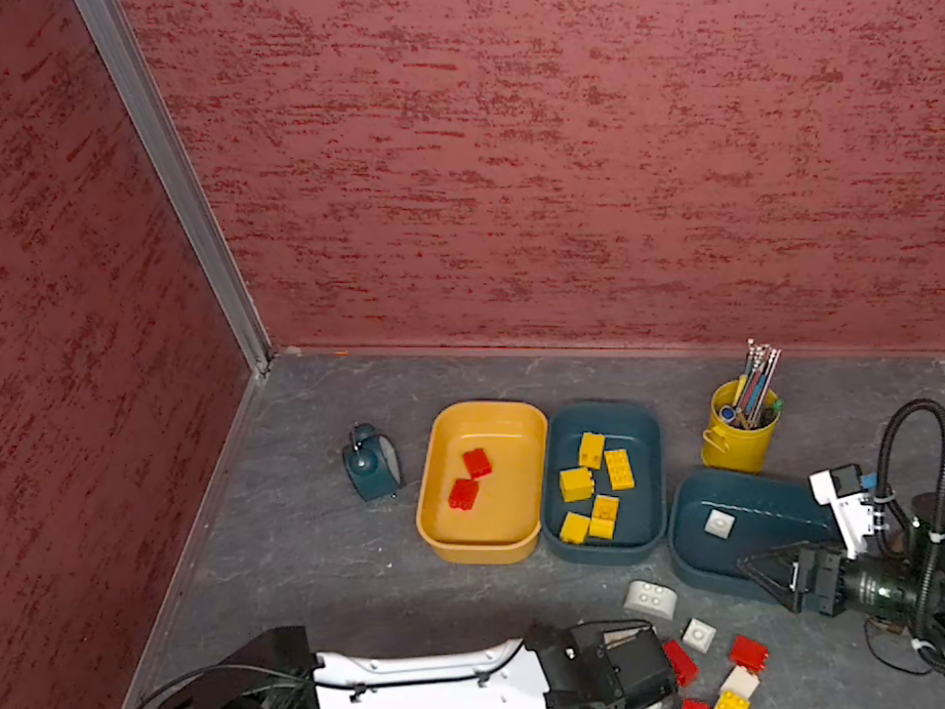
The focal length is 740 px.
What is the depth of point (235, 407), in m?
1.227
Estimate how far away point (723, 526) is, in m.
1.021
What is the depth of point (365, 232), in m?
1.095
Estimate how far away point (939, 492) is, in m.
0.628
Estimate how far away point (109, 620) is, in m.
0.886
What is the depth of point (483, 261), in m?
1.135
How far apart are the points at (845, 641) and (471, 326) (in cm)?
74.6
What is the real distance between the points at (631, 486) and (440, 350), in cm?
43.6
